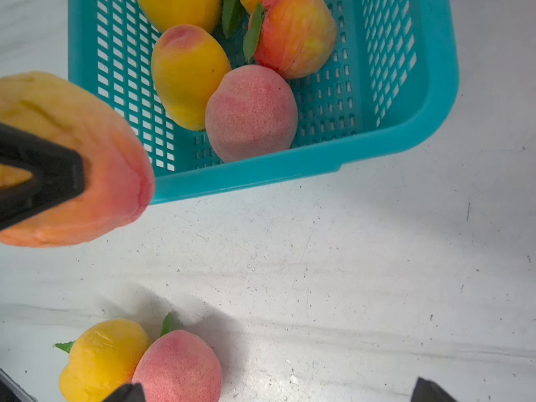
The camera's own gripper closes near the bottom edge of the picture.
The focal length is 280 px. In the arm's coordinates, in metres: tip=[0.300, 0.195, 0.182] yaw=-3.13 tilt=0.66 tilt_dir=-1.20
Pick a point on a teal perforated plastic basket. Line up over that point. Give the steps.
Teal perforated plastic basket: pixel (373, 104)
Where the gripper would land: (327, 328)
Gap right in the picture: about 0.046 m
Gap up in the picture: about 0.183 m
Picture right, in the arm's axes = (cos(yaw), sin(yaw)) = (cos(-3.13), sin(-3.13)) = (-1.000, -0.012)
Picture up, in the arm's axes = (-sin(yaw), cos(yaw)) = (0.012, -1.000)
Move = gap right * picture right + gap up * picture up = 0.046 * (-1.000, -0.012) + 0.183 * (0.012, -1.000) = (-0.044, -0.184) m
Target = tip + move = (0.300, 0.195) + (-0.044, -0.184) = (0.256, 0.011) m
Length of the move = sqrt((-0.044)^2 + (-0.184)^2) = 0.189 m
Already lined up (within 0.02 m)? 0.189 >= 0.02, so no
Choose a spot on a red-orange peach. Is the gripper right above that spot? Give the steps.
Red-orange peach: pixel (298, 32)
Where the gripper would land: (327, 328)
Gap right in the picture: about -0.011 m
Gap up in the picture: about 0.214 m
Picture right, in the arm's axes = (cos(yaw), sin(yaw)) = (cos(-3.13), sin(-3.13)) = (-1.000, -0.012)
Picture up, in the arm's axes = (-sin(yaw), cos(yaw)) = (0.012, -1.000)
Move = gap right * picture right + gap up * picture up = -0.011 * (-1.000, -0.012) + 0.214 * (0.012, -1.000) = (0.014, -0.214) m
Target = tip + move = (0.300, 0.195) + (0.014, -0.214) = (0.314, -0.019) m
Length of the move = sqrt(0.014^2 + (-0.214)^2) = 0.214 m
Lined up (within 0.02 m)? 0.214 >= 0.02, so no
